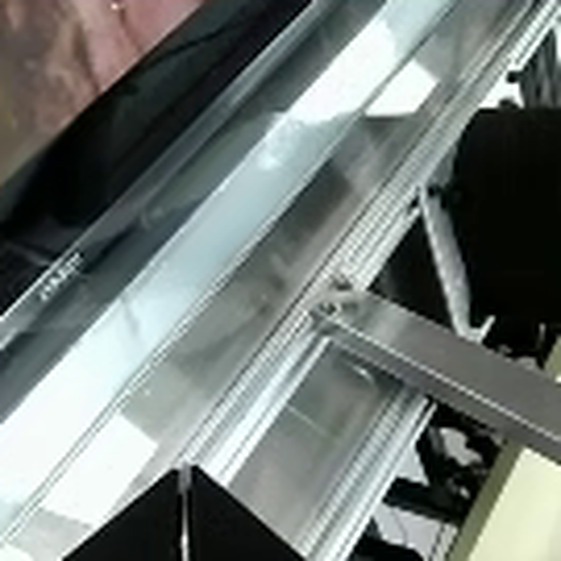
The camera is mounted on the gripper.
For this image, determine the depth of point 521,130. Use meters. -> Depth: 0.620 metres.
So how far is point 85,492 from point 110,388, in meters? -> Straight line: 0.047 metres.
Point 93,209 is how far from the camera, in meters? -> About 0.441 metres from the camera.
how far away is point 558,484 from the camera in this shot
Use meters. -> About 0.806 metres from the camera.
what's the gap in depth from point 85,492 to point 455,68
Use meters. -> I'd say 0.242 metres.
